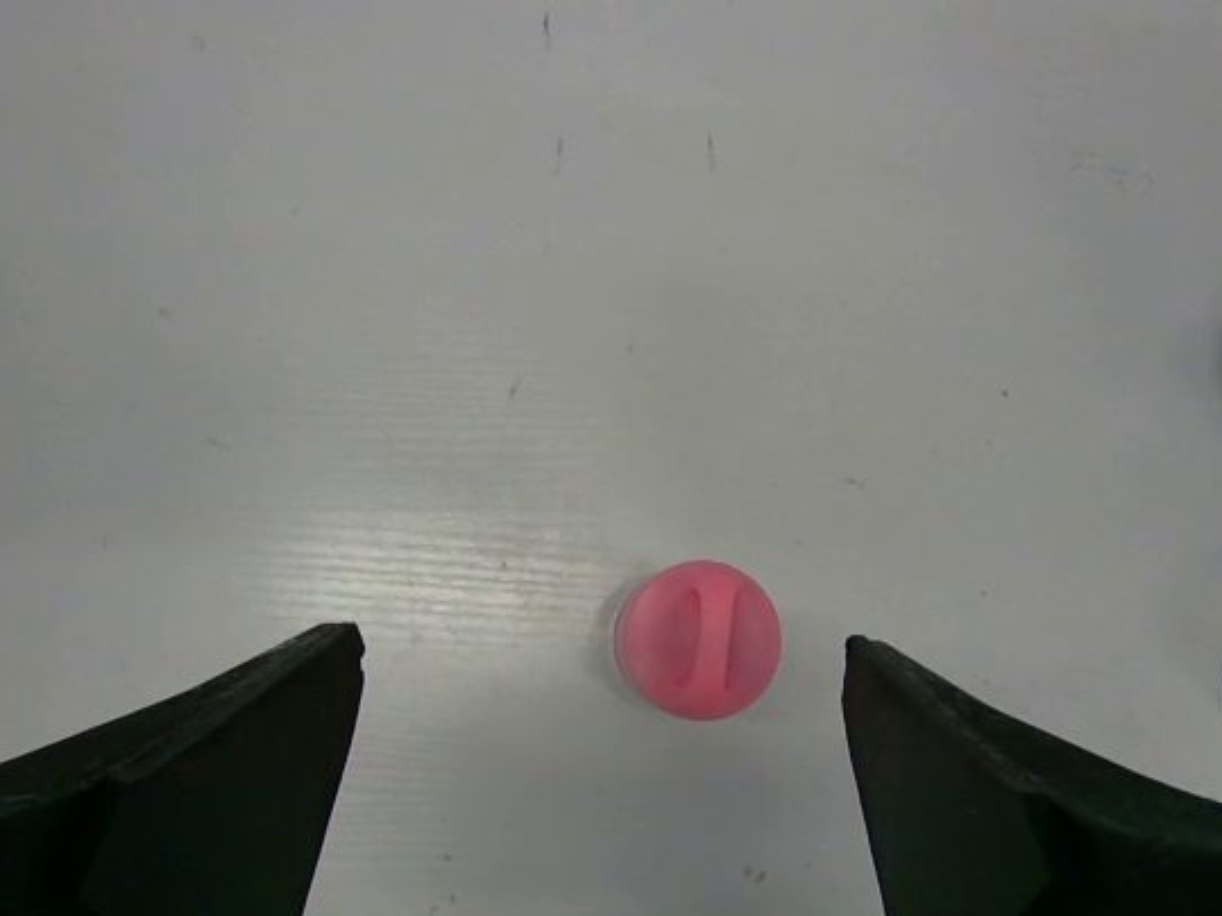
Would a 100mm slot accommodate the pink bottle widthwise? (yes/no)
Yes
